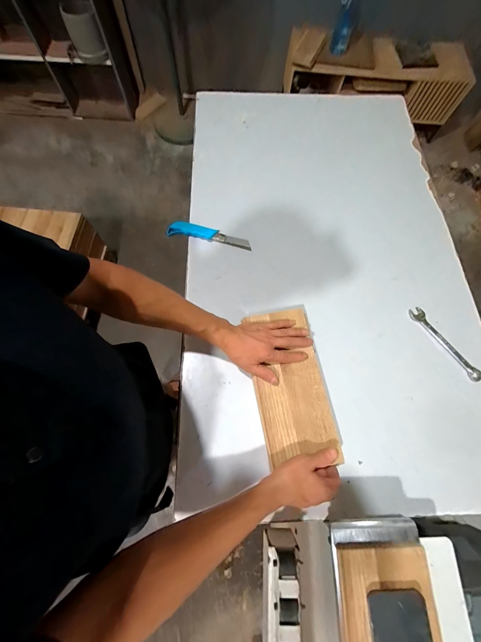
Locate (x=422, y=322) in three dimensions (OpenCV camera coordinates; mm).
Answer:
(429, 3, 604)

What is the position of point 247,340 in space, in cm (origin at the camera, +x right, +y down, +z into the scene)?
(1.4, 3.6, 48.5)

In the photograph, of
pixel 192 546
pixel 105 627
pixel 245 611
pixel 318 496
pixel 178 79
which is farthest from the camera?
pixel 178 79

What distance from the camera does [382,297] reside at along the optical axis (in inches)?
24.81

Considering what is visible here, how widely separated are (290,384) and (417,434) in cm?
28.6

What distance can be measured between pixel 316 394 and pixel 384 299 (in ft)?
1.03

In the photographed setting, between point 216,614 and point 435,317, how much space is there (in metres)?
1.50

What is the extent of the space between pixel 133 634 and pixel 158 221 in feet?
5.61

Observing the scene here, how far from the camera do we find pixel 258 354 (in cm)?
48.1

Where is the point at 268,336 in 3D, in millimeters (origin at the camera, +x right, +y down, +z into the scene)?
(54, 30, 502)

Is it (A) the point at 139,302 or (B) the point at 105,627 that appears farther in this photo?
(A) the point at 139,302

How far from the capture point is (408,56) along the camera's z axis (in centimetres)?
166.0

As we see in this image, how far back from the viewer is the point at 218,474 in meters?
0.49

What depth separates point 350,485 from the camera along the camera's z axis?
1.608 feet

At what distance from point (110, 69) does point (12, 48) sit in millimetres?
737

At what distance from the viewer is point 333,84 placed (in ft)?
5.60

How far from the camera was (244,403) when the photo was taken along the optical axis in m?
0.54

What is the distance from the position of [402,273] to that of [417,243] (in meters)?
0.10

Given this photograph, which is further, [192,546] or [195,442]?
[195,442]

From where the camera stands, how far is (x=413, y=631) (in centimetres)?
33.4

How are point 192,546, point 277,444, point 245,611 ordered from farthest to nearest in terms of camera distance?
point 245,611 → point 277,444 → point 192,546

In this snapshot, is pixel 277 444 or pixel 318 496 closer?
pixel 318 496

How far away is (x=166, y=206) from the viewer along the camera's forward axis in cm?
156.9
